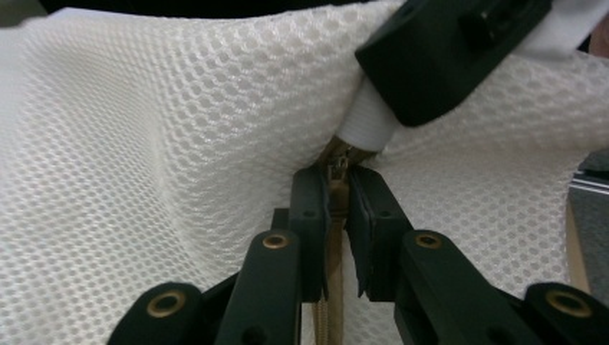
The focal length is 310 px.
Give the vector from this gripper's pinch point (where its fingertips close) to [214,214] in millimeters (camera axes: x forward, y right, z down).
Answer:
(8, -45, 9)

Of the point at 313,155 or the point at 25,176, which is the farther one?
the point at 25,176

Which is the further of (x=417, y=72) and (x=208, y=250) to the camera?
(x=208, y=250)

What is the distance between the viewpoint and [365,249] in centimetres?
7.9

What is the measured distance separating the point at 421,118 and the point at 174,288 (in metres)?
0.089

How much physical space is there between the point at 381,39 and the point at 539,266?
9.2 centimetres

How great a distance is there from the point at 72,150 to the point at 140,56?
69mm

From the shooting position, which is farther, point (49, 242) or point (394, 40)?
point (49, 242)

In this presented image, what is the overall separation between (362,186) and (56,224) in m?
0.161

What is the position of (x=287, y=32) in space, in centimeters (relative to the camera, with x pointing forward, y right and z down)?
(8.8, -0.5, -4.0)

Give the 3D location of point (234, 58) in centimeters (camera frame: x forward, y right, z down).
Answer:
(9.2, -2.1, -3.4)

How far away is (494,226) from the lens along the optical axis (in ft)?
0.362

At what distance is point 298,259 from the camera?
0.065m

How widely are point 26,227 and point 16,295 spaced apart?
0.034 m

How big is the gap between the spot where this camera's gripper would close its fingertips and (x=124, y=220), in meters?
0.120

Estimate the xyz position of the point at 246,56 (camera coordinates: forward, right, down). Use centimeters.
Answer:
(9.1, -1.7, -3.4)

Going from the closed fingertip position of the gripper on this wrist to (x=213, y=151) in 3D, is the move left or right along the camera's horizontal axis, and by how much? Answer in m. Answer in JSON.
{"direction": "left", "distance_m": 0.040}

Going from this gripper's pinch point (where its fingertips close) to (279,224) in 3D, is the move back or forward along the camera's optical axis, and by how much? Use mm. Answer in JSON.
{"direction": "back", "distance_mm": 28}

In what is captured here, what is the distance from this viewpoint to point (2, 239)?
14.5 centimetres

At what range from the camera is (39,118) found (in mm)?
190

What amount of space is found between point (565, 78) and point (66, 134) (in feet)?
0.815

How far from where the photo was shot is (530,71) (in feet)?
0.366

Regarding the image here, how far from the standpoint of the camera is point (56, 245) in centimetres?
15.0

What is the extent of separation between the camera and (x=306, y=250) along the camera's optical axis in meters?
0.075

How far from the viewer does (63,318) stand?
5.39 inches
